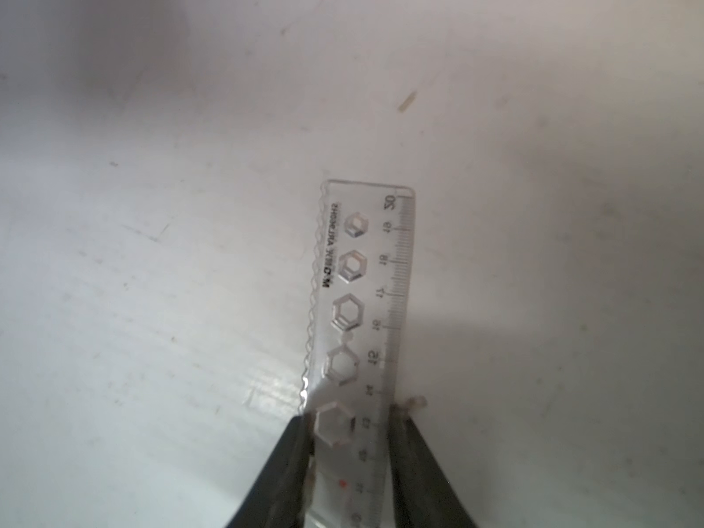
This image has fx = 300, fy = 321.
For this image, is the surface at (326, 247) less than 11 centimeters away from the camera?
Yes.
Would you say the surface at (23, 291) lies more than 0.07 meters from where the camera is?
Yes.
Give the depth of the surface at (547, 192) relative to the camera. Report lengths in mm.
86 millimeters from the camera.
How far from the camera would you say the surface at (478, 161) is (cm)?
I'd say 8.8 centimeters.
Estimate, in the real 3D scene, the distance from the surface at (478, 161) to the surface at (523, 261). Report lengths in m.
The distance is about 0.030 meters.
